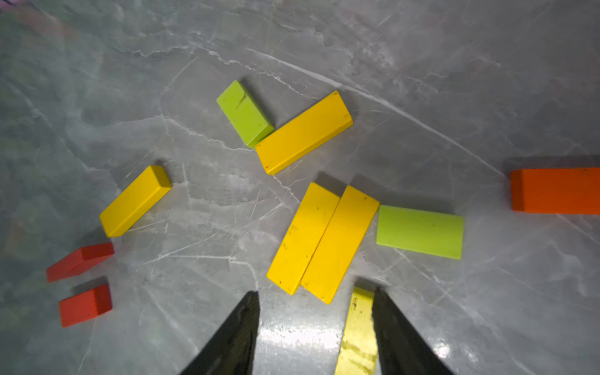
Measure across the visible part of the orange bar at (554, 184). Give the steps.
True size ≈ 2.9 cm
Opposite edges: (554, 168), (554, 213)
Apparent size = 213 - 168 = 45 px
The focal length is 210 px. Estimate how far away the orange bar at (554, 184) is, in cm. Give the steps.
Depth = focal length * true size / apparent size = 210 * 2.9 / 45 = 13.5 cm
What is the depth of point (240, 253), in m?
0.213
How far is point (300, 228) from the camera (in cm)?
18.5
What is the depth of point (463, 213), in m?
0.168
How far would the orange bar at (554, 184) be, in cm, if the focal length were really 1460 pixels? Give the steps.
Depth = focal length * true size / apparent size = 1460 * 2.9 / 45 = 94.1 cm
